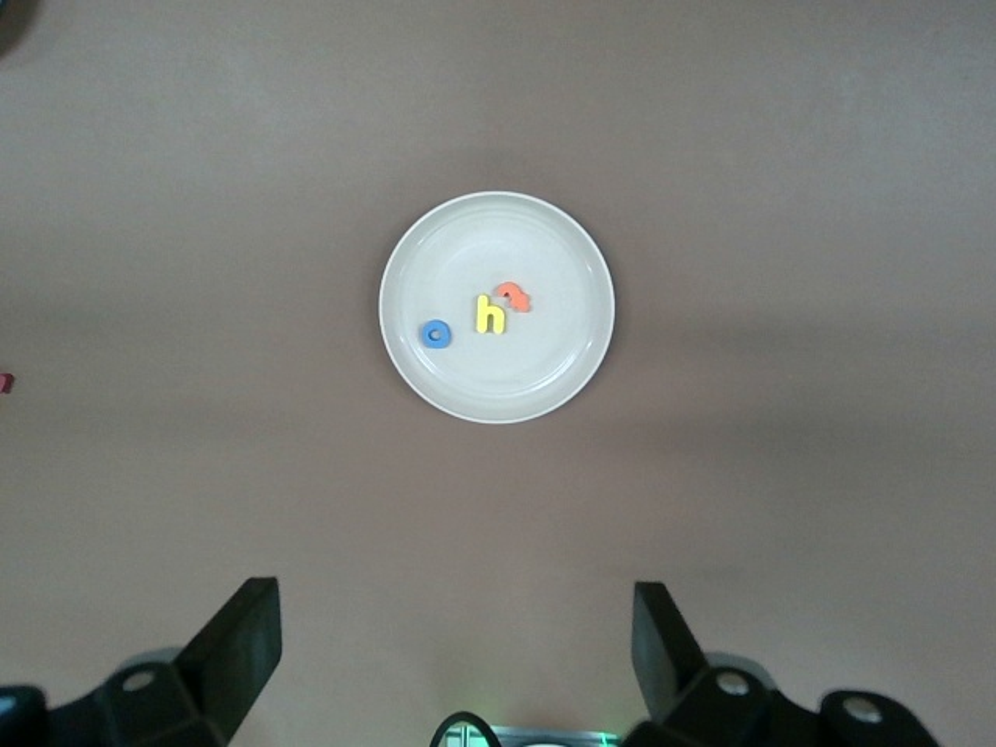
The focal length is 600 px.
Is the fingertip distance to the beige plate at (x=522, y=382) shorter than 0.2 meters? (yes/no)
No.
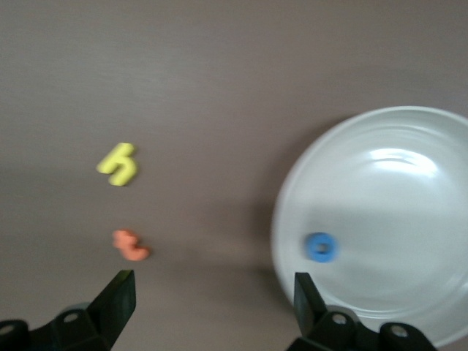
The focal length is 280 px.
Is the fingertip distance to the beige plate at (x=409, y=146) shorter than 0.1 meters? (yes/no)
No.
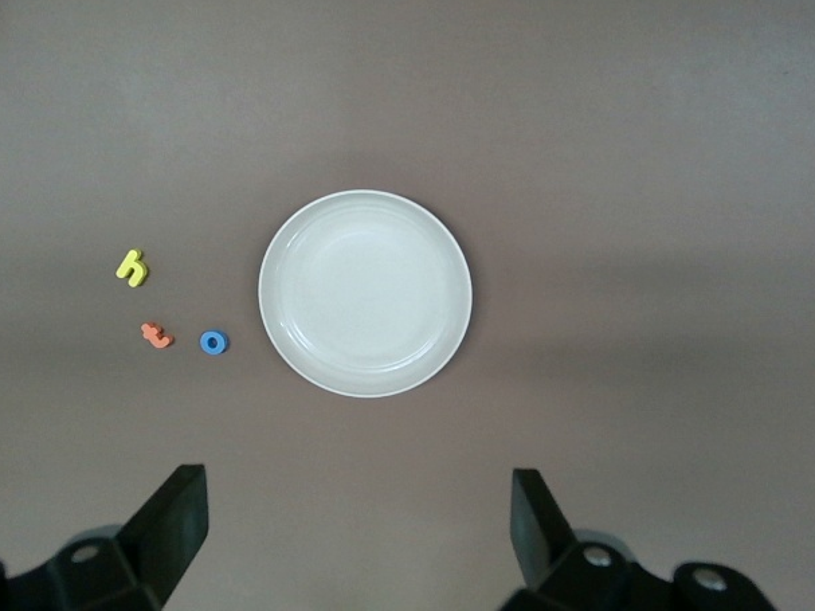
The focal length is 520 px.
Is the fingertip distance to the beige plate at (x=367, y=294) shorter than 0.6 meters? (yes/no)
Yes.
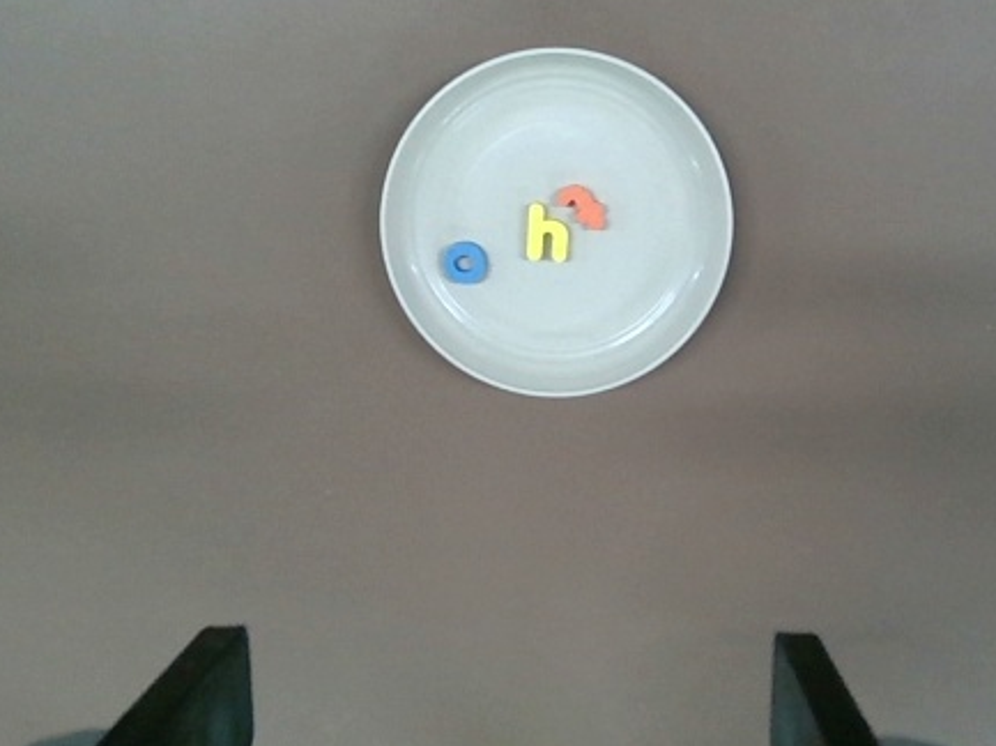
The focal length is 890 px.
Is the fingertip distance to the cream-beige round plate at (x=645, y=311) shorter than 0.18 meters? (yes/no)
No.
